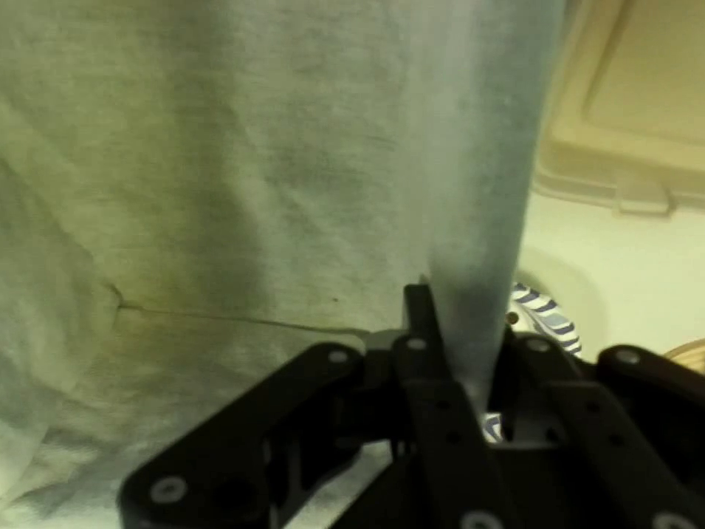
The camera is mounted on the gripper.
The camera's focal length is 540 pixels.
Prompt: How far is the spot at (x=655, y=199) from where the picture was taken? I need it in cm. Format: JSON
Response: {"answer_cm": 28.9}

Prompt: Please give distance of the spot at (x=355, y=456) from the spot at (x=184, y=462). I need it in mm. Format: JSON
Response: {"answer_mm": 48}

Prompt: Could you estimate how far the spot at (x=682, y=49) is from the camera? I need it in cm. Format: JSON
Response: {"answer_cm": 27.1}

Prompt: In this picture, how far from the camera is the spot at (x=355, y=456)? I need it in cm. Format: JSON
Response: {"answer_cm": 12.5}

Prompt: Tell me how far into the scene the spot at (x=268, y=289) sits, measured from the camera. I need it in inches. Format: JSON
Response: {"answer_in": 10.5}

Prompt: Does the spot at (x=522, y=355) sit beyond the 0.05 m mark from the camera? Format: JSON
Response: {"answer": true}

